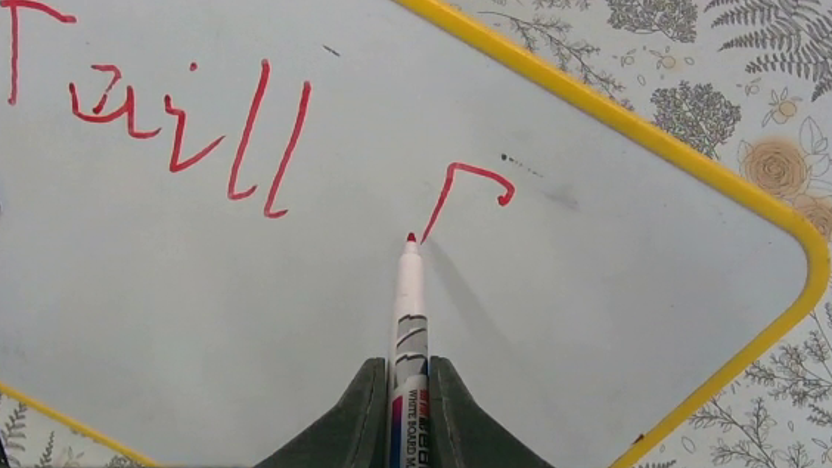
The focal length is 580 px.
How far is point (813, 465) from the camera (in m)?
0.329
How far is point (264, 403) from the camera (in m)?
0.267
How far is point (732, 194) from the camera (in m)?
0.178
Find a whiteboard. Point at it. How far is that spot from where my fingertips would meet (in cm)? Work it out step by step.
Where the fingertips would meet: at (409, 370), depth ≈ 14.9 cm
Whiteboard: at (154, 303), depth ≈ 25.1 cm
Ahead = object depth − fingertip depth = 25.1 − 14.9 = 10.2 cm
Right of the fingertips ≈ -11.2 cm
Down from the fingertips ≈ -1.6 cm
Straight-line distance = √(ahead² + right² + down²) = √(10.2² + (-11.2)² + (-1.6)²) = 15.2 cm
